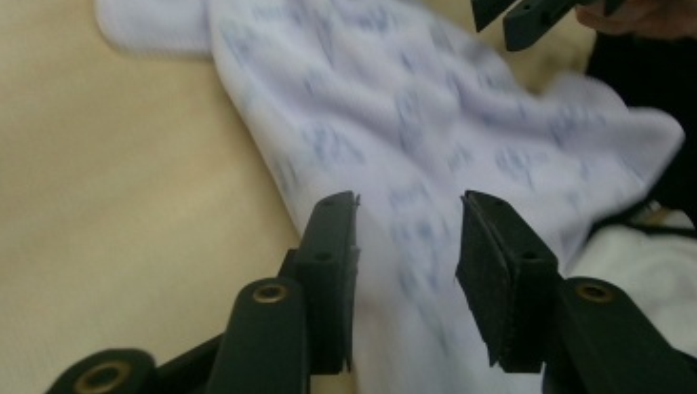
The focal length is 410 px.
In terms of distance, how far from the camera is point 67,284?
0.118 m

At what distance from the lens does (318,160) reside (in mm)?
149

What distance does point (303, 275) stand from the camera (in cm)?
7.3

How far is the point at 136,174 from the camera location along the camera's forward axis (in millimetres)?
144

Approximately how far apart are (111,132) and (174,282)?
0.200 feet

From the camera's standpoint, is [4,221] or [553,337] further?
[4,221]

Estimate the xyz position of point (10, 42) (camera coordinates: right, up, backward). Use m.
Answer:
(-0.121, 0.055, -0.153)

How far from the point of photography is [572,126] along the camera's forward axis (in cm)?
20.1

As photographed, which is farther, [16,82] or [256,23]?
[256,23]

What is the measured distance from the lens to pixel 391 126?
0.174m

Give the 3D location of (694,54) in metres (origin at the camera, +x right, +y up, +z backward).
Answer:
(0.286, 0.118, -0.326)

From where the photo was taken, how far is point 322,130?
16.5cm

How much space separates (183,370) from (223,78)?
0.133 metres

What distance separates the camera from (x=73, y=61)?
15.9 cm

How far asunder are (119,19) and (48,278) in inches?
4.39

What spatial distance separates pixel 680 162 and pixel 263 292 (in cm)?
46.5

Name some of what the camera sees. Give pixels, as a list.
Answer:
- fabric (412,162)

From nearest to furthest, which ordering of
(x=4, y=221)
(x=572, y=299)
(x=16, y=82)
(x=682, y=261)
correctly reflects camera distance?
(x=572, y=299), (x=4, y=221), (x=16, y=82), (x=682, y=261)
